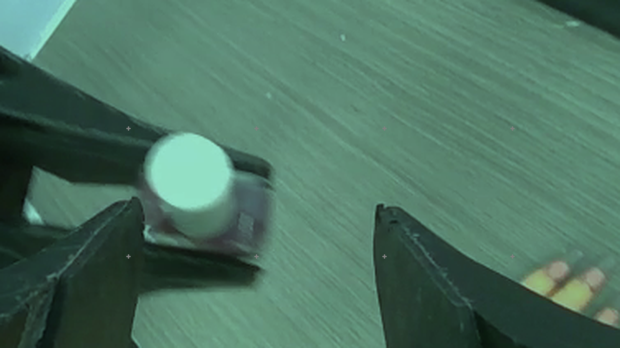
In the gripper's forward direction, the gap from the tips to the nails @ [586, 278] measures 8.8 cm.
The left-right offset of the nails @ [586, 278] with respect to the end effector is 17.8 cm right.
